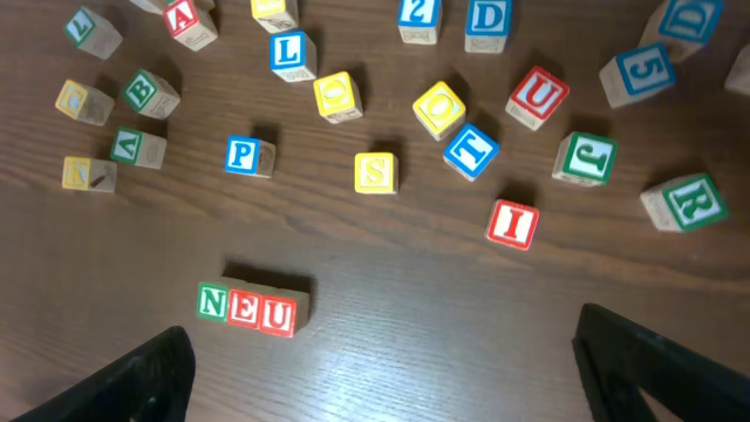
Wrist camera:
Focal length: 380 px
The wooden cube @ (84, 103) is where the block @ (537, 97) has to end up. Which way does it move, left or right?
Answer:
left
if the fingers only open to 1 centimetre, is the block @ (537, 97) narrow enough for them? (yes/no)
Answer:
no
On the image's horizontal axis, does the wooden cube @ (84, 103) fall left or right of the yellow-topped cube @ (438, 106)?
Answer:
left
